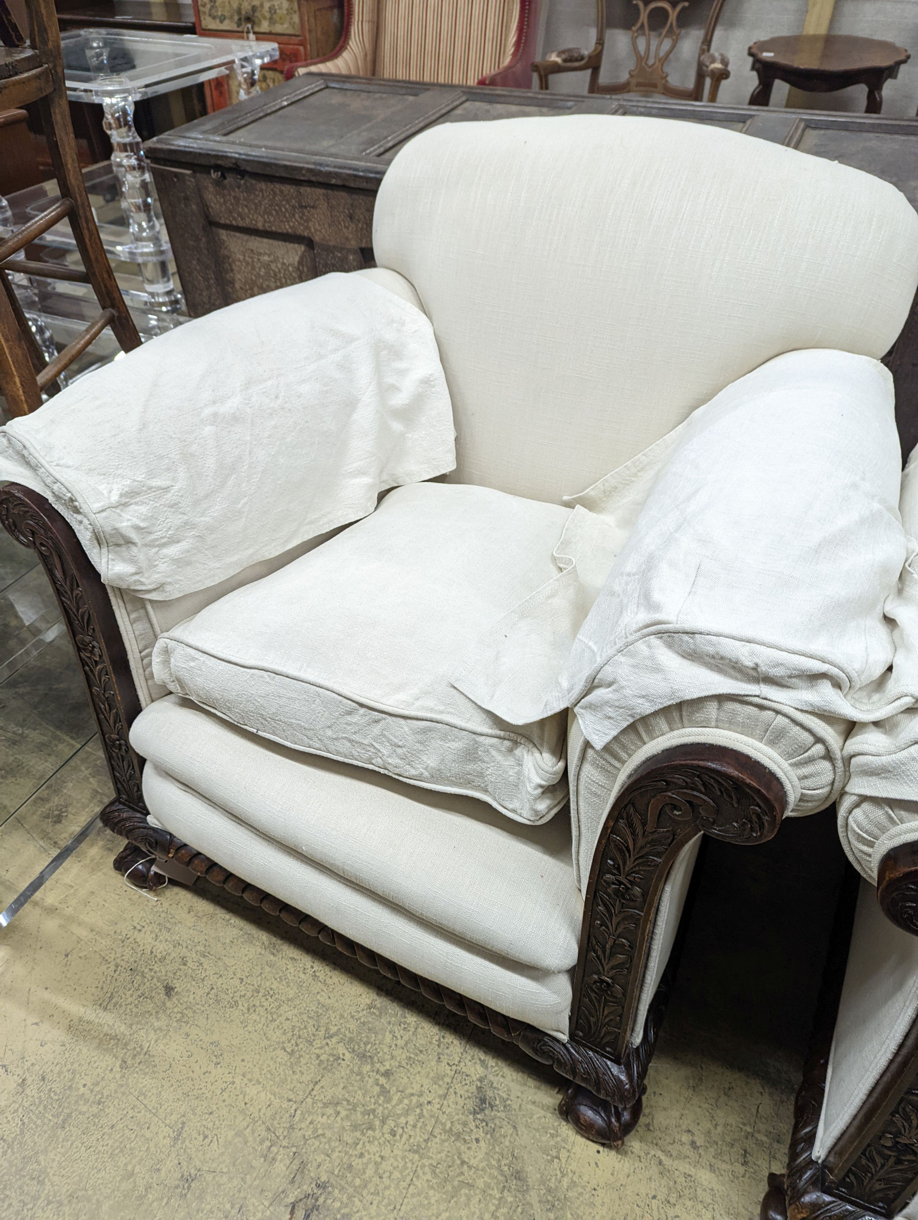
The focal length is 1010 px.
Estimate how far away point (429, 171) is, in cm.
127.3
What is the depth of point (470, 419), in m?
1.351
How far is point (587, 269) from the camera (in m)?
1.200
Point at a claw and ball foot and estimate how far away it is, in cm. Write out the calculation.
Location: (599, 1116)
Endpoints: (560, 1102), (633, 1129)
Size in the image = √((633 − 560)² + (1129 − 1102)²) = 78 px
Real size ≈ 8.2 cm
Distance = focal length × real size / size in the image = 1010 × 8.2 / 78 = 106.2 cm
